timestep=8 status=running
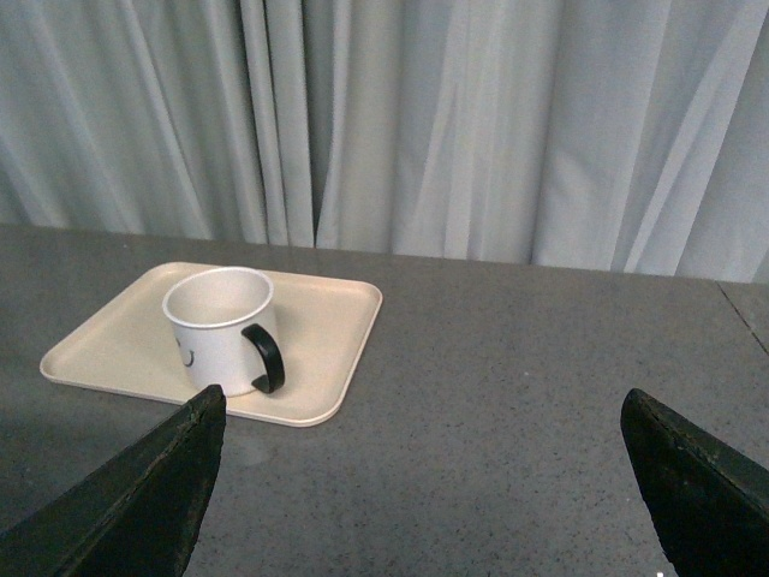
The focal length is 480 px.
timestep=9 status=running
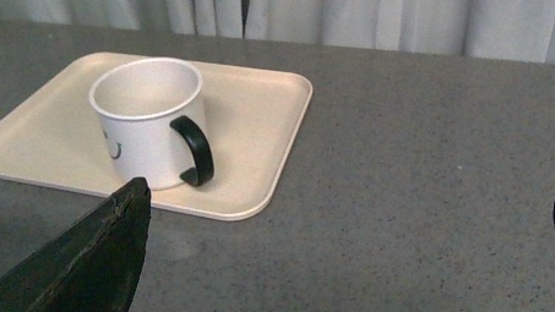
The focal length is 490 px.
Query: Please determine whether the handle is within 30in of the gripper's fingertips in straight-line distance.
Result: yes
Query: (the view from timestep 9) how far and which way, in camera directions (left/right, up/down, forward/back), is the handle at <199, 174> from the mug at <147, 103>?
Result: right: 2.5in; down: 2.2in; back: 2.5in
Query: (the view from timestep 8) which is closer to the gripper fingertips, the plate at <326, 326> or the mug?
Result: the mug
